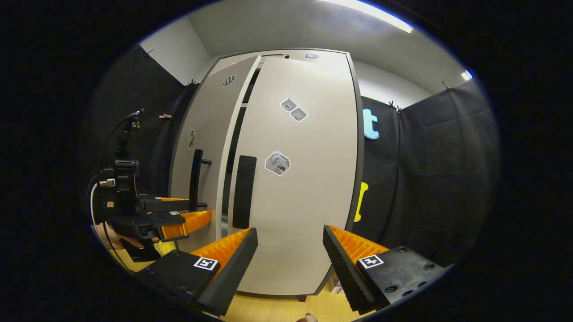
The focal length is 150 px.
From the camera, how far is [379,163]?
852mm

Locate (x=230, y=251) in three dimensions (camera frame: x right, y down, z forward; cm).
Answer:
(-4.7, 8.1, 8.9)

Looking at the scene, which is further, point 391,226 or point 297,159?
point 391,226

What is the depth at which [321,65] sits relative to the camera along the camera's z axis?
1.072 ft

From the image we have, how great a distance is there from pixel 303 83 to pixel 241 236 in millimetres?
390

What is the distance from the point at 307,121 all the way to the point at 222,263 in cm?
31.3

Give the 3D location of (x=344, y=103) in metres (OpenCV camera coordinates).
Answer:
(0.140, -0.173, 0.303)

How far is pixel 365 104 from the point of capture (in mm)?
914

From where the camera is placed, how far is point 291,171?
0.948 feet

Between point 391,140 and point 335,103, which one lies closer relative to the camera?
point 335,103

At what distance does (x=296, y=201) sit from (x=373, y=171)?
80.5 centimetres

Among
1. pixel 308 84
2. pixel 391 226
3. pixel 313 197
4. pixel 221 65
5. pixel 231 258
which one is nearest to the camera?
pixel 231 258

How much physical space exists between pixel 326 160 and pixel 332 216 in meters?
0.14

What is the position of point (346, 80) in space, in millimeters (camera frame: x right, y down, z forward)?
(165, -271, 311)

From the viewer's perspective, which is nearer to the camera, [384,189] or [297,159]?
[297,159]

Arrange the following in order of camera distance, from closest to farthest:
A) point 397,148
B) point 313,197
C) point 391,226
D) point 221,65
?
point 313,197, point 221,65, point 391,226, point 397,148

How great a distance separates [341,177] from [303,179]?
8.0 cm

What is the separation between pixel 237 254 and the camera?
0.283ft

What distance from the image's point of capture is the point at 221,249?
0.09m

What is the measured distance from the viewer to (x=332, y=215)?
0.896 feet

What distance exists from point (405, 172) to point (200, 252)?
113.6cm

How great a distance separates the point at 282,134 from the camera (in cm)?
30.1

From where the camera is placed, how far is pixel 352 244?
0.308 ft
